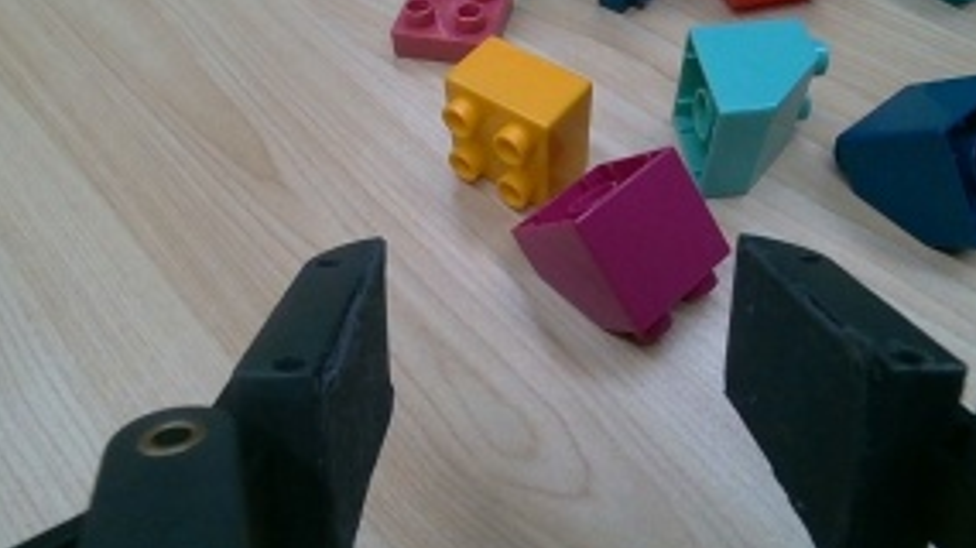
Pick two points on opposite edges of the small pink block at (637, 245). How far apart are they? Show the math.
True size ≈ 3.7 cm
Edges: (568, 296), (701, 198)
Size in pixels = sqrt((701 - 568)^2 + (296 - 198)^2) = 165 px
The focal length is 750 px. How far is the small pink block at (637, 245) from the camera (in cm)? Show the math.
Distance from the camera = focal length * true size / size in pixels = 750 * 3.7 / 165 = 16.8 cm
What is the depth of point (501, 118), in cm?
17.9
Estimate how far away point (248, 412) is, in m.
0.070
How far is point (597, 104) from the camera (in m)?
0.218
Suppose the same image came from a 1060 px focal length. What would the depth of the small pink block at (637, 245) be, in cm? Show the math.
Distance from the camera = focal length * true size / size in pixels = 1060 * 3.7 / 165 = 23.8 cm
